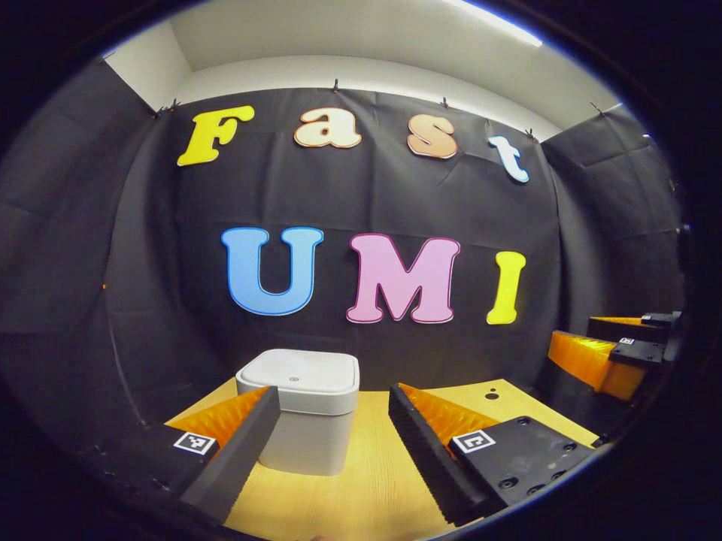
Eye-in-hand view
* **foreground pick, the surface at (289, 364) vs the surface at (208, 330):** surface at (289, 364)
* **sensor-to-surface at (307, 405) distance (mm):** 287
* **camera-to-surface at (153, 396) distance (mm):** 540
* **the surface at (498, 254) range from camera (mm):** 792
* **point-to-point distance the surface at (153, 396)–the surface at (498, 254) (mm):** 1468
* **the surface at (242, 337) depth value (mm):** 721
